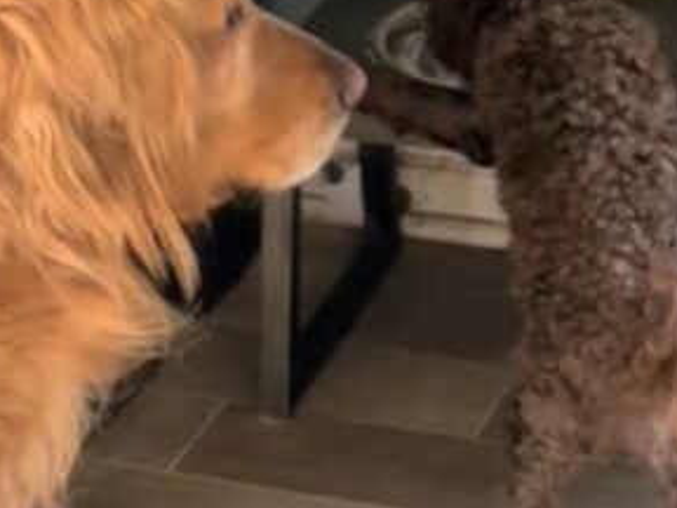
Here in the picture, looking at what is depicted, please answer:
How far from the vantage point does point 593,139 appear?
2.47 m

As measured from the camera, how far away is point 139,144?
64.8 inches

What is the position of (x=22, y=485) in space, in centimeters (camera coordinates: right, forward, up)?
(-20, 177, -15)

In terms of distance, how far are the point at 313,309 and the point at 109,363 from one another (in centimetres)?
136

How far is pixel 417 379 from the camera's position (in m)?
3.00

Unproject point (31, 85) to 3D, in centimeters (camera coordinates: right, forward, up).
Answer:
(-18, 160, 10)

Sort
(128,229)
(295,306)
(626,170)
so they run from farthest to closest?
(295,306) → (626,170) → (128,229)

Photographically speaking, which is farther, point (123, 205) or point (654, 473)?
point (654, 473)

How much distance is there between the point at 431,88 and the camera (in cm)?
273

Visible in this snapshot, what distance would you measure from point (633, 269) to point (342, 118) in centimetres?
54

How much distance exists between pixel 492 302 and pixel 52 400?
1.47m

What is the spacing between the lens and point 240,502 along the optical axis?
9.13 ft

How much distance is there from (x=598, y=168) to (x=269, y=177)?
65cm

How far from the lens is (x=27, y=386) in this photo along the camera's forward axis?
5.61 feet

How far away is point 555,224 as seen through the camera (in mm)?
2450

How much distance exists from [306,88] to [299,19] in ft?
4.49

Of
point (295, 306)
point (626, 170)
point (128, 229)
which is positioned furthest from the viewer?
point (295, 306)

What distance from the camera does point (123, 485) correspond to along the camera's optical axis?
2824mm

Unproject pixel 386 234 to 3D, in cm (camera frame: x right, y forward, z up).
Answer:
(6, 325, 2)

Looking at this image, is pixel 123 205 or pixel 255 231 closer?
pixel 123 205

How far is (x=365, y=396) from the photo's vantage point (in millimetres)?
2965

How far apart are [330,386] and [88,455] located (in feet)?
0.91

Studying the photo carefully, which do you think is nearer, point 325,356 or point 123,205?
point 123,205
